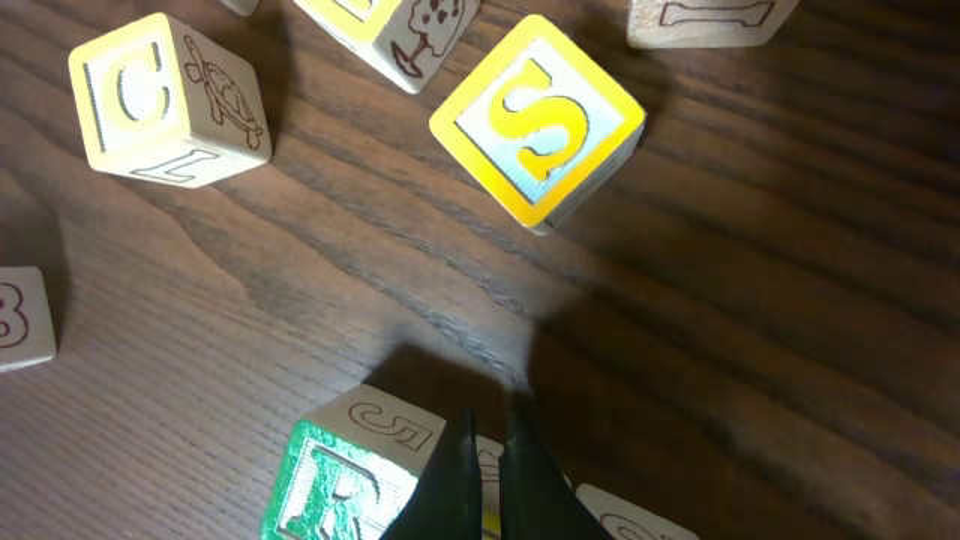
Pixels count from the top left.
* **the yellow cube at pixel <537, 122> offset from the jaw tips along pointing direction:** 0.021 metres
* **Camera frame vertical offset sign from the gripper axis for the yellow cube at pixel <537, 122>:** up
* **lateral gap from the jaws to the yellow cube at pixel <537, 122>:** 0.012 metres right
